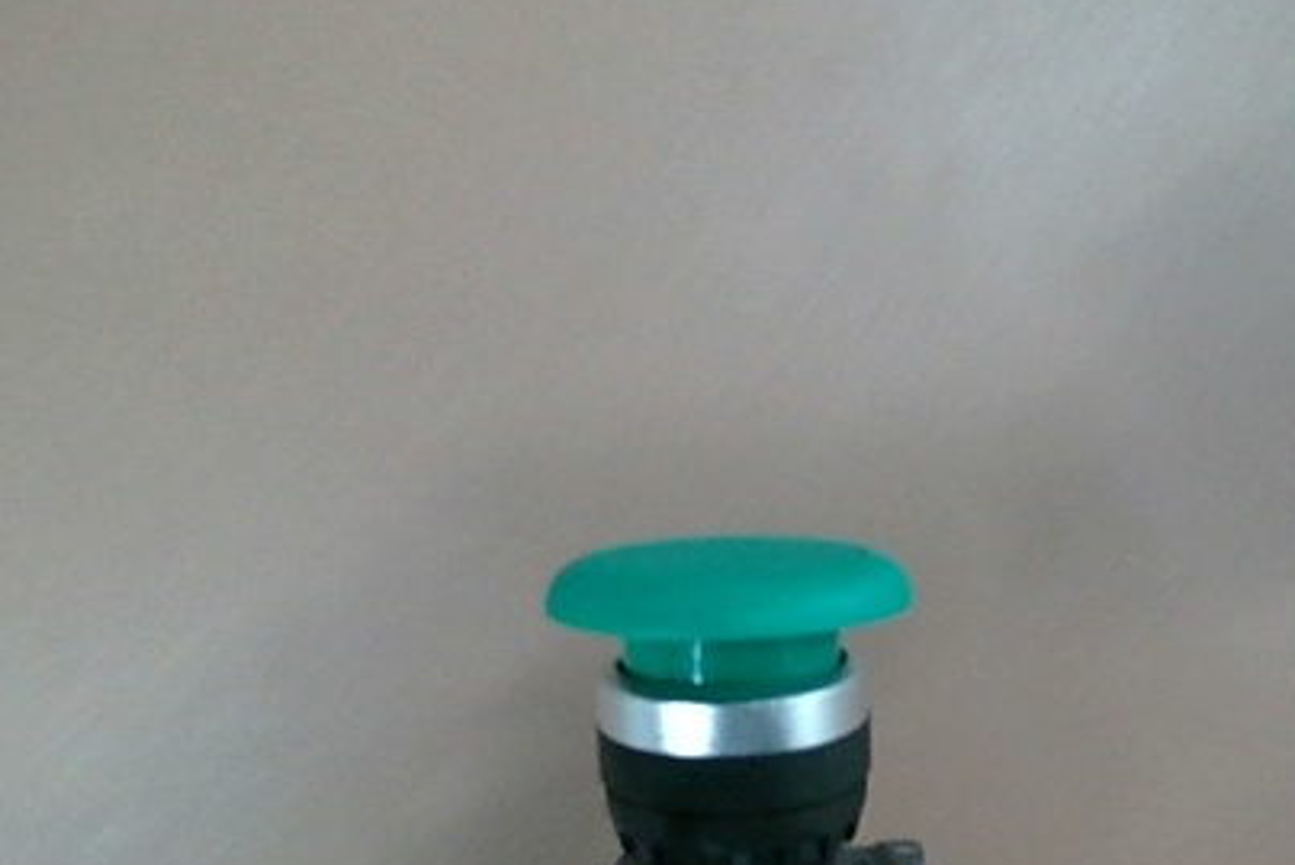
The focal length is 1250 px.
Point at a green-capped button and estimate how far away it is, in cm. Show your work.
Location: (734, 615)
Endpoints: (551, 617), (891, 617)
Span in pixels = 891 − 551 = 340 px
Real span ≈ 3.6 cm
Depth = focal length × real span / span in pixels = 1250 × 3.6 / 340 = 13.2 cm
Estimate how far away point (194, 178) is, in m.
0.259
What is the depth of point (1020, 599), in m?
0.273
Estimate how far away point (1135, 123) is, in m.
0.256
